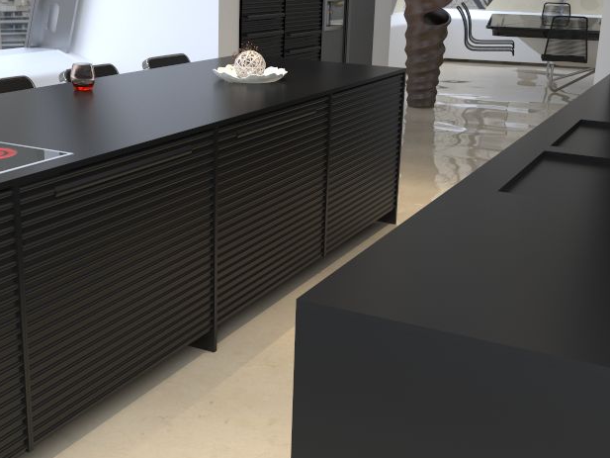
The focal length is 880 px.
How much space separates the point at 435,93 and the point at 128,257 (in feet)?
21.2

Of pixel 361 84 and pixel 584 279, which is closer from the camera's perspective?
pixel 584 279

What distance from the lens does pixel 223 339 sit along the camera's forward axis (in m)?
3.33

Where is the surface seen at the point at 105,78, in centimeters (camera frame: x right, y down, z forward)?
(-90, -67, 389)

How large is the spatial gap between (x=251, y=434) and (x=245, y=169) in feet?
3.30

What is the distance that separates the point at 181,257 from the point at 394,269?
4.70 ft

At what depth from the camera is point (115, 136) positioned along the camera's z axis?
2684mm

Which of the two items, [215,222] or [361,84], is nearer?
[215,222]

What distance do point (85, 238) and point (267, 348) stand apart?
1033 mm

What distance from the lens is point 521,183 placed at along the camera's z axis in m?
2.35

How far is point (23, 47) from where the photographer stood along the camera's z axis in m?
6.12

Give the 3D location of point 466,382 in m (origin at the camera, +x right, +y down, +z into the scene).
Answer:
(0.25, 0.23, 1.36)

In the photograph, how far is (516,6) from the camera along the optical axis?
41.9 feet

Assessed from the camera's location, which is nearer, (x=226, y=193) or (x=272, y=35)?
(x=226, y=193)

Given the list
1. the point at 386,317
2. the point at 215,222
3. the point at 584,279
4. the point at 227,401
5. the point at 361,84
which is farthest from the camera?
the point at 361,84

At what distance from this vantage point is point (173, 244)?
9.38 feet

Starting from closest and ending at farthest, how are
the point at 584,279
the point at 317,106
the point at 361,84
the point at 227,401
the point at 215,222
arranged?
1. the point at 584,279
2. the point at 227,401
3. the point at 215,222
4. the point at 317,106
5. the point at 361,84

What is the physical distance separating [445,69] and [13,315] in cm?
1021

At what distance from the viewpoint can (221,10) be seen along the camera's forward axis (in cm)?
556

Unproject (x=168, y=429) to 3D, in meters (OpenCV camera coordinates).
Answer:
(-0.42, 0.61, 2.69)

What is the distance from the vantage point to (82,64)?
357cm

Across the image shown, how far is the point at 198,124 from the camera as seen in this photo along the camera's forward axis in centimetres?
291

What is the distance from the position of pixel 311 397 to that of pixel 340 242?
2711mm
